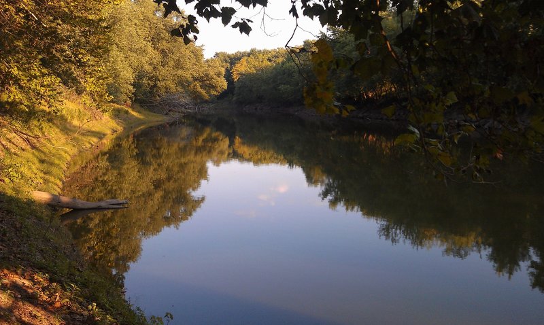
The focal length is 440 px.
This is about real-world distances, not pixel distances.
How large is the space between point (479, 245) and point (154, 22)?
4939 cm

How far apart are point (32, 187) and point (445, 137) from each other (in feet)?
39.5

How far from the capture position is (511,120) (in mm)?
2568

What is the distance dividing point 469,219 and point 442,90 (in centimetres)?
1184

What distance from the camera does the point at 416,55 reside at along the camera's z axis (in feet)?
9.14

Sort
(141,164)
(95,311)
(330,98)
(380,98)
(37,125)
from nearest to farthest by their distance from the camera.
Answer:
(330,98) → (95,311) → (37,125) → (141,164) → (380,98)

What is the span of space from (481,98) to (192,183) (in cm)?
1776

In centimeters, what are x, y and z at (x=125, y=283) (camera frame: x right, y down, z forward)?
(-304, 252, 920)

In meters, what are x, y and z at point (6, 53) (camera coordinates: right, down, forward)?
(-6.99, -2.87, 11.70)

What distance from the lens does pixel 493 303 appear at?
851 cm

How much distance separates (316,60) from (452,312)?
7188 mm

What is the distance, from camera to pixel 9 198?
1001cm

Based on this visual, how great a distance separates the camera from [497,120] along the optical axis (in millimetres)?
2592

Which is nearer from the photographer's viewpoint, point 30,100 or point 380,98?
point 30,100

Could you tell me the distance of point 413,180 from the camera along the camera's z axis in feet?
62.5

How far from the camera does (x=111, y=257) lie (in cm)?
1042

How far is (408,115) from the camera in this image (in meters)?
2.86

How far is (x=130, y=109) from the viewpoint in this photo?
5084 cm

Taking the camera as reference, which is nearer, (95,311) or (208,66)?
(95,311)

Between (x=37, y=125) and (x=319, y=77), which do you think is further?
(x=37, y=125)

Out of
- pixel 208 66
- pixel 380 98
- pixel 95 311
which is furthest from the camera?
pixel 208 66

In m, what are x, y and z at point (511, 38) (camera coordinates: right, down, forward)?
(1.30, -0.67, 2.40)

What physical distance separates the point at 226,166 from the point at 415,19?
22897 millimetres
